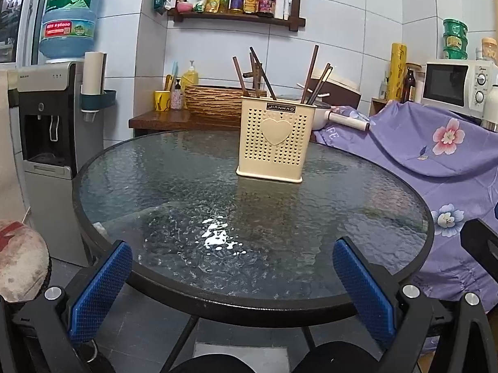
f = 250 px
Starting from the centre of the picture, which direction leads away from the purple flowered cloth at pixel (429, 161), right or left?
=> left
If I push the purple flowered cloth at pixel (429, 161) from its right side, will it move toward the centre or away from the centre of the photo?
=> toward the centre
